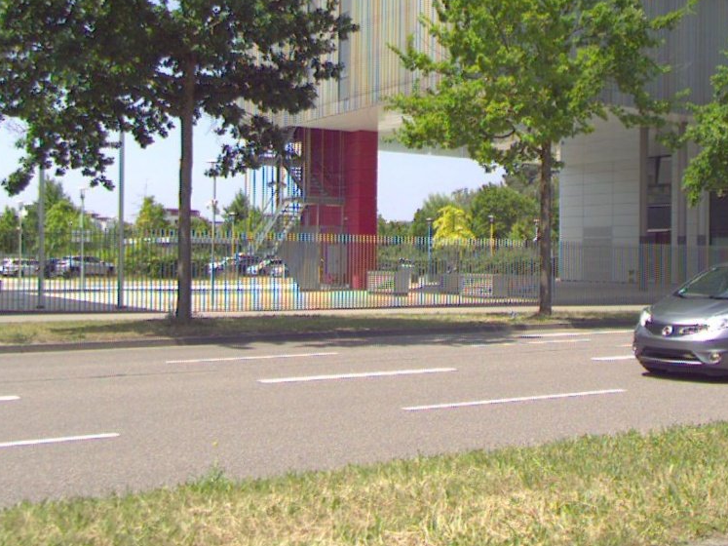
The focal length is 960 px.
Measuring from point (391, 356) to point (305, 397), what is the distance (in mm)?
4367

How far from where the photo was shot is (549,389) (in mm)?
10419

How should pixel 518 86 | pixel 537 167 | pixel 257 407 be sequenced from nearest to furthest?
pixel 257 407, pixel 518 86, pixel 537 167

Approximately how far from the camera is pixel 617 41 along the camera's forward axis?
86.5 ft

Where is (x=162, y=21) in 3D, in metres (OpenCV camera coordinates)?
(-3.98, -4.73, 18.59)

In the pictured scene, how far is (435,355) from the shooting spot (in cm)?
1415

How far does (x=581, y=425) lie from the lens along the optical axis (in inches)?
315

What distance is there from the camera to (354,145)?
143ft

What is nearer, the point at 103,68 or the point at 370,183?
the point at 103,68

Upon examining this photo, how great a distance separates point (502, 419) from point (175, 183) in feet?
41.0

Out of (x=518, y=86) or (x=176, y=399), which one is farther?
(x=518, y=86)

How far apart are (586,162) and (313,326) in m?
40.3

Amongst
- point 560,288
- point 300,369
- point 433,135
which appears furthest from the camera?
point 560,288

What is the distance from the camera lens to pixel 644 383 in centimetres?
1090

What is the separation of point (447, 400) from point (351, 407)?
996 mm

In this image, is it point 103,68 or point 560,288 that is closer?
point 103,68

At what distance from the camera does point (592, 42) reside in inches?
1128

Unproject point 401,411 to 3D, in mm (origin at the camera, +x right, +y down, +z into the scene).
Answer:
(327, 1191, 8666)

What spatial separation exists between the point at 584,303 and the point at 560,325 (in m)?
8.29

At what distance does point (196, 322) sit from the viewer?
18.7 metres

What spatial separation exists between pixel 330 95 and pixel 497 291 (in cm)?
1107

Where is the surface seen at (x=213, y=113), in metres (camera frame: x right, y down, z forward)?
(-3.79, -3.85, 23.86)

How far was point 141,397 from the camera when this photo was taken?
967cm
